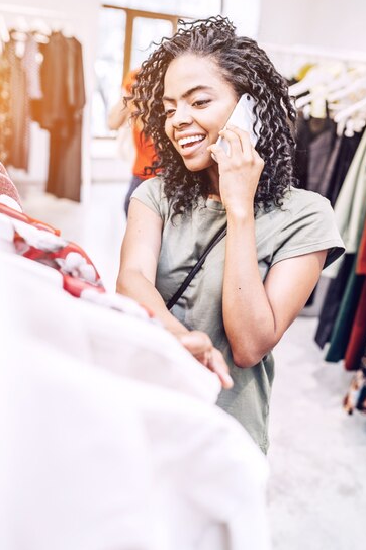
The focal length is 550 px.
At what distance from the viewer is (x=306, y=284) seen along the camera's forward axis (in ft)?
2.88

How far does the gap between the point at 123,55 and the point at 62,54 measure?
8.45 ft

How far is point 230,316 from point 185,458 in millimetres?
395

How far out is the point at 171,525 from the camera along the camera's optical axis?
0.46 metres

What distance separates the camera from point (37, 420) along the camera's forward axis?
0.39 metres

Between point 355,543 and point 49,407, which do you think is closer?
point 49,407

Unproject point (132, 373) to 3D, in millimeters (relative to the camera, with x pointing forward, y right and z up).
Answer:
(473, -43, -86)

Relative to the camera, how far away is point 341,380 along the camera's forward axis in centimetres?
269

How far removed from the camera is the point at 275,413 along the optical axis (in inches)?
92.6

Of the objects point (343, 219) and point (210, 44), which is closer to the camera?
point (210, 44)

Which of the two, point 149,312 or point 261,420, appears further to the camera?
point 261,420

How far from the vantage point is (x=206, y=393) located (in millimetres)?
489

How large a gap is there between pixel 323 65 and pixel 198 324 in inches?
82.7

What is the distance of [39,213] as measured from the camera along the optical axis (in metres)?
4.86

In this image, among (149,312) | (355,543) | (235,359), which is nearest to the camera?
(149,312)

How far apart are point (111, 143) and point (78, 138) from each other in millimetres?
2289

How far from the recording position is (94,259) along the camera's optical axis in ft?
12.7

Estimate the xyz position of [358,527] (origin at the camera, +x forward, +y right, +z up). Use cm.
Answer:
(174, 57, -82)

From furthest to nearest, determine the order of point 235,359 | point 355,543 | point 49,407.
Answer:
1. point 355,543
2. point 235,359
3. point 49,407

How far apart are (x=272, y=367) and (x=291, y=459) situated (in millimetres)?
1199

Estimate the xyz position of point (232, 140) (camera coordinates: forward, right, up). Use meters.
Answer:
(0.80, 0.07, 0.20)

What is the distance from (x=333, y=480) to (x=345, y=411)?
484 millimetres

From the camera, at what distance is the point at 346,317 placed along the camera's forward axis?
2265 millimetres
